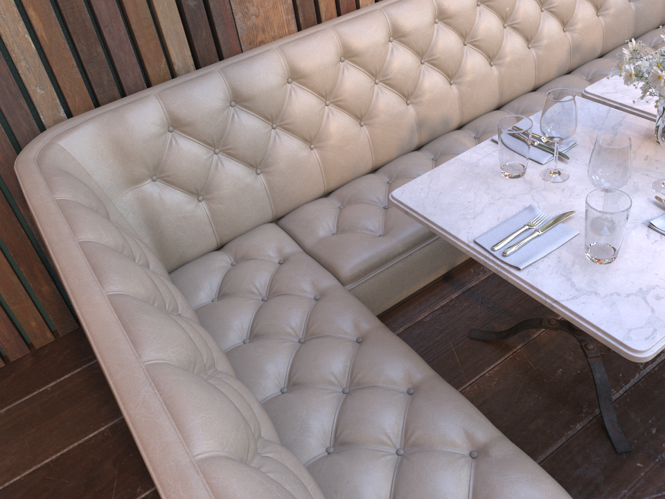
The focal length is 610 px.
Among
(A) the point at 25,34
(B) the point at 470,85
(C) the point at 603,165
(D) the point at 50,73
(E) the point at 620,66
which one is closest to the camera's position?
(C) the point at 603,165

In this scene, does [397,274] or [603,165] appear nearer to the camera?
[603,165]

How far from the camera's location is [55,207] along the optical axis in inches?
62.0

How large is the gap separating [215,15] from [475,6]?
1.11 m

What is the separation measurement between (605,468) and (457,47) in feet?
5.50

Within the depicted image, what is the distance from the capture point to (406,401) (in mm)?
1645

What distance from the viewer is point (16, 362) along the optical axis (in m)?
2.40

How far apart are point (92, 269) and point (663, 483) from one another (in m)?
1.56

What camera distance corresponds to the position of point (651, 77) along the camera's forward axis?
153 centimetres

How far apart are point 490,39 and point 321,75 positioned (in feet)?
2.75

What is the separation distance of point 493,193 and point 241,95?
3.26ft

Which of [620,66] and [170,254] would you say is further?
[170,254]

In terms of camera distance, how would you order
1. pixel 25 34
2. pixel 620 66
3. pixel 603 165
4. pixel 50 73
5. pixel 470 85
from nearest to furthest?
pixel 603 165 < pixel 620 66 < pixel 25 34 < pixel 50 73 < pixel 470 85

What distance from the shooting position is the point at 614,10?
293 cm

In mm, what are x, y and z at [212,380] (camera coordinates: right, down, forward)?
(-245, 266, 1271)

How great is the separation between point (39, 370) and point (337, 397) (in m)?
1.30

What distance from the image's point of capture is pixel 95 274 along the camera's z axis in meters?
1.34

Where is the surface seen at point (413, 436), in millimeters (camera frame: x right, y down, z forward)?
(202, 463, 1550)

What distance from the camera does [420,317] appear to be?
7.40ft

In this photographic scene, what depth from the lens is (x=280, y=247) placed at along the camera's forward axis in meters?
2.20

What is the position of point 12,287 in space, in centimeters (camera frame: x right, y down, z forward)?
(-116, 14, 225)

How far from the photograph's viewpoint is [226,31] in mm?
2222

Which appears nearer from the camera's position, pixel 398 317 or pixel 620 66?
pixel 620 66
